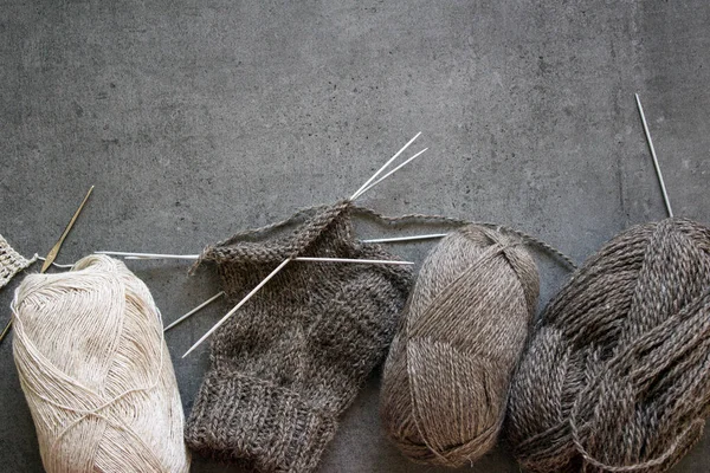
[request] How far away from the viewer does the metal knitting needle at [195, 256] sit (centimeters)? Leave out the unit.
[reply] 68.9
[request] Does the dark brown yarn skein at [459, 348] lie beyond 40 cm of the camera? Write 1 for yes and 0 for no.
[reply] 1
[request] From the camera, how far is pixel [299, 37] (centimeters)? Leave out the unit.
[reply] 69.9
